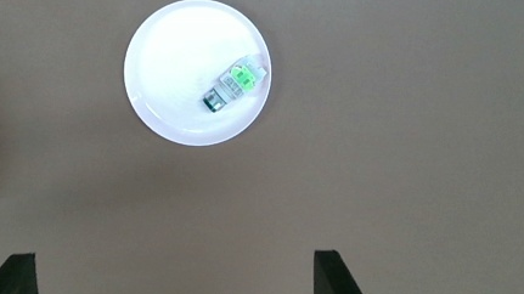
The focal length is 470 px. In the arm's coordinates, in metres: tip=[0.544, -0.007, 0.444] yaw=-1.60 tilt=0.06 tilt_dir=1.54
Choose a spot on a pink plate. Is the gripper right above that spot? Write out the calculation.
Pink plate: pixel (173, 82)
Where the gripper would land: (216, 97)
Error right in the picture ≈ -0.055 m
Error up in the picture ≈ 0.018 m
Picture right, in the arm's axes = (cos(yaw), sin(yaw)) = (cos(-1.60), sin(-1.60)) = (-0.029, -1.000)
Picture up, in the arm's axes = (-sin(yaw), cos(yaw)) = (1.000, -0.029)
Move = error right × picture right + error up × picture up = -0.055 × (-0.029, -1.000) + 0.018 × (1.000, -0.029) = (0.020, 0.054) m
Goal = tip + move = (0.544, -0.007) + (0.020, 0.054) = (0.564, 0.047) m
Length of the move = √(0.020² + 0.054²) = 0.058 m
Lined up (within 0.02 m)? 0.058 ≥ 0.02, so no
